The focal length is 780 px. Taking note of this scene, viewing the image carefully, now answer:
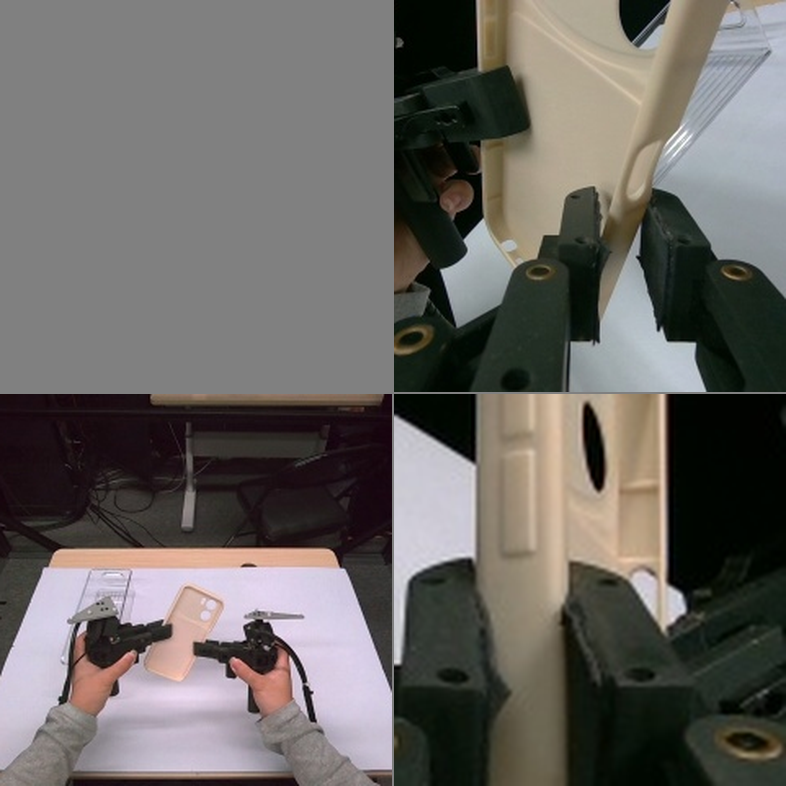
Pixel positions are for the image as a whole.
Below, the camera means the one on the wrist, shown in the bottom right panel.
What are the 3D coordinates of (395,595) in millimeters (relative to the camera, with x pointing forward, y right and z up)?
(405, -104, -3)

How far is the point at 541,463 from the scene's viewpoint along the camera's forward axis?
0.110 m

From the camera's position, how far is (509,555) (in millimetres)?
107

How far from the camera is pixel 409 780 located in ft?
0.221

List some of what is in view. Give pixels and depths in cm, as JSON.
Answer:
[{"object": "case", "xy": [530, 470], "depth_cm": 11.0}]

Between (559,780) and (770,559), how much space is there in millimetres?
148

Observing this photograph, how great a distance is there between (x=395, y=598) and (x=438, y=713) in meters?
0.334

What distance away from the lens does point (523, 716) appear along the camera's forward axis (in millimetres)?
102

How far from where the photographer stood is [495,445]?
0.365ft

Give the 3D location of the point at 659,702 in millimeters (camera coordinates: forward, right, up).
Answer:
(83, 7, -12)

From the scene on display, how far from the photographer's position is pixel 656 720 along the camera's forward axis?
0.271 ft

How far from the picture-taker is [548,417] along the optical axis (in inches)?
4.38

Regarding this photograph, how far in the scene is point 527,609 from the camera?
105 mm
